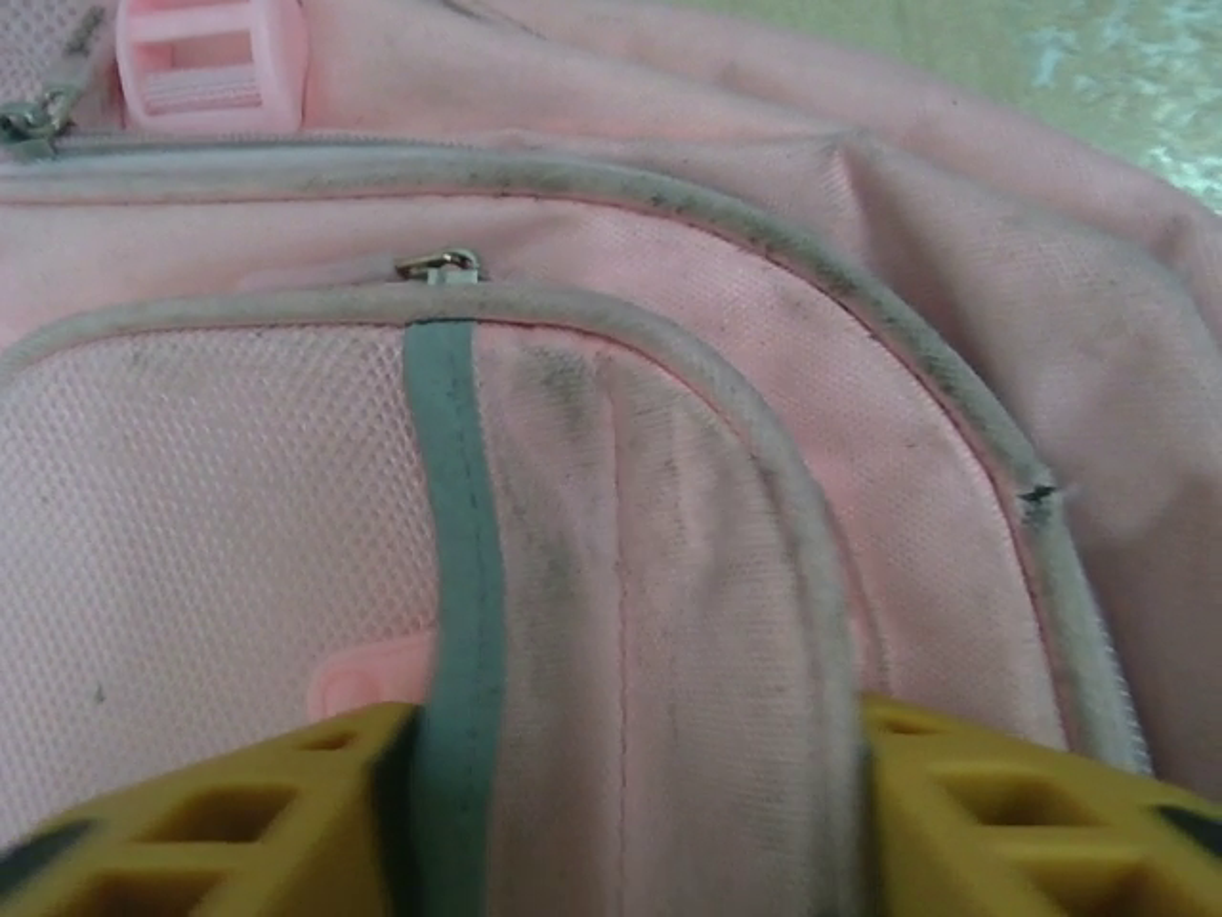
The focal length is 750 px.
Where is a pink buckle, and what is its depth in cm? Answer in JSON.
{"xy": [207, 58], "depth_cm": 11.1}
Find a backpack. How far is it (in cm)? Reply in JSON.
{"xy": [800, 287], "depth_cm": 9.8}
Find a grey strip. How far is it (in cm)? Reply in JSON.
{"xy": [455, 574], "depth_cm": 8.4}
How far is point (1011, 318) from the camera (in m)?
0.106
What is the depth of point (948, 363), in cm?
9.5
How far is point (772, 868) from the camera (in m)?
0.073
